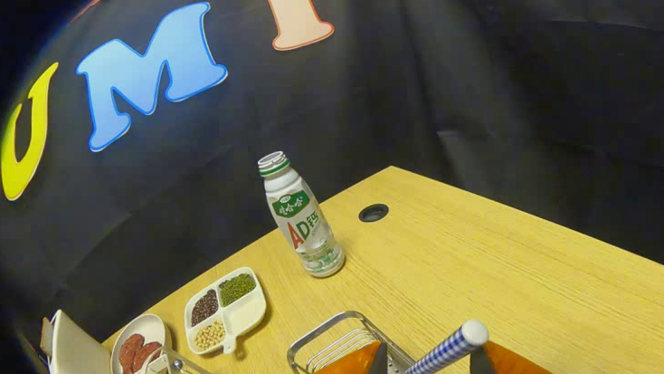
- Please determine whether the table located at (x=566, y=291) is closer to the camera than the point at (x=512, y=243).
- Yes.
- is the small bottle located at (x=300, y=217) closer than 200 mm to the camera
- No.
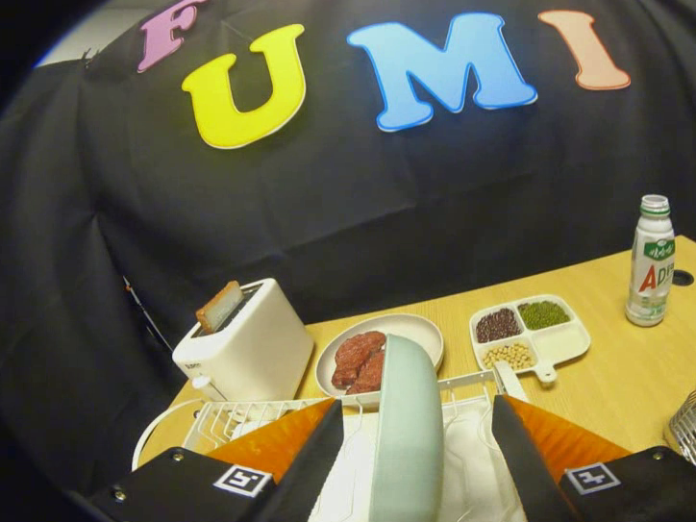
- Please determine whether the point at (x=275, y=174) is closer to the camera than the white toaster located at (x=247, y=349).
- No.
- is the point at (x=261, y=173) closer than 300 mm to the camera
- No.
